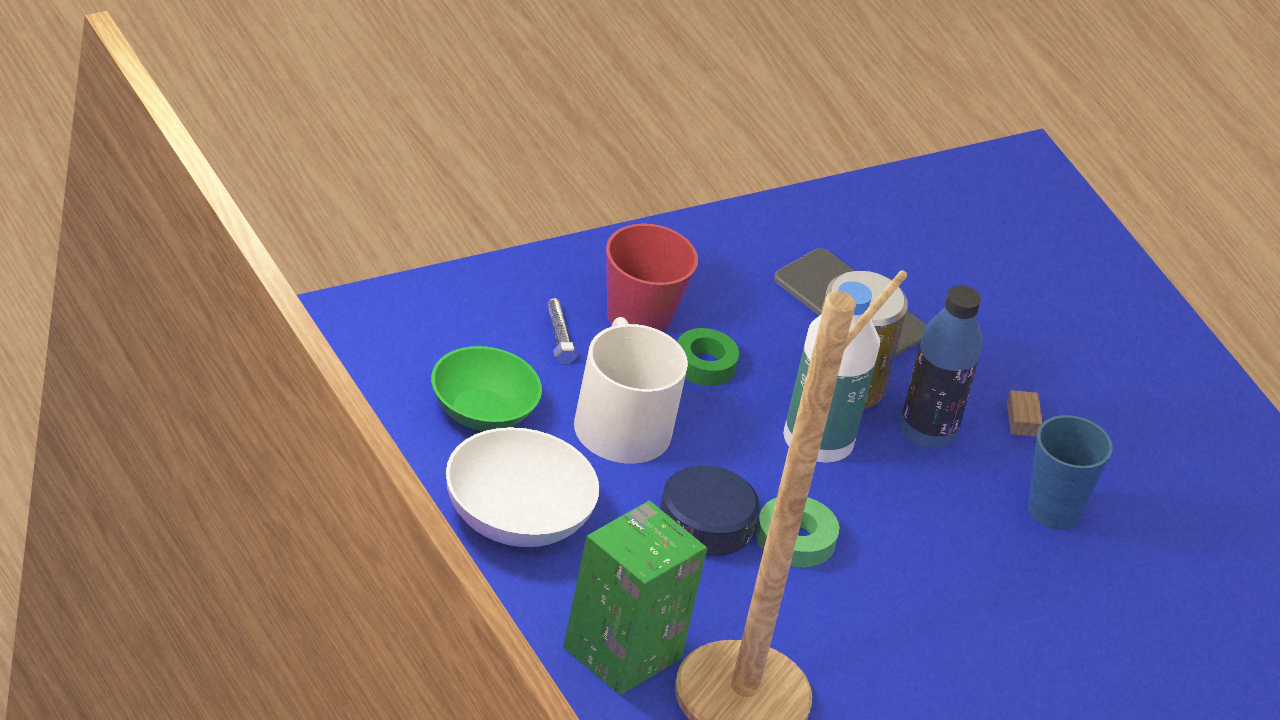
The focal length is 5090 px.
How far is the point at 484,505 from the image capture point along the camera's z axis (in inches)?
174.02

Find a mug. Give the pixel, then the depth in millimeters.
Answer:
(630,393), 4441 millimeters

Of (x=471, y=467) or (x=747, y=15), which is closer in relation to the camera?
(x=471, y=467)

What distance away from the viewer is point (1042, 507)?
4509 mm

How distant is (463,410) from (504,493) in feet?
0.355

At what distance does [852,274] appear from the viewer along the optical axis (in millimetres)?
4567

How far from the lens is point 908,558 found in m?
4.463

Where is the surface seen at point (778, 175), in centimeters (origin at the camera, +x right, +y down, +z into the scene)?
(16.1, -21.5, 592.2)

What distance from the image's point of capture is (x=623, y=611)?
13.874 feet

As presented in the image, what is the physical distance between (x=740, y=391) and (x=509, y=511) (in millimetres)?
286

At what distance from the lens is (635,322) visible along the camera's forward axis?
460.9 cm

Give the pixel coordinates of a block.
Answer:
[1024,413]

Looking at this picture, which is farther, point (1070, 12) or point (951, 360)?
point (1070, 12)

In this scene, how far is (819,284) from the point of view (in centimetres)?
470.8

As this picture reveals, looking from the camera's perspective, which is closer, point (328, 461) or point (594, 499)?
point (328, 461)

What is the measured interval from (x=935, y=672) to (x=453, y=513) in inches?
17.29

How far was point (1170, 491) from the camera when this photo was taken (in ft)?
15.042

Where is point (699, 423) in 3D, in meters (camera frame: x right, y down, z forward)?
(0.053, 0.057, 4.551)

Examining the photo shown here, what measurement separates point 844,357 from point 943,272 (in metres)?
0.332
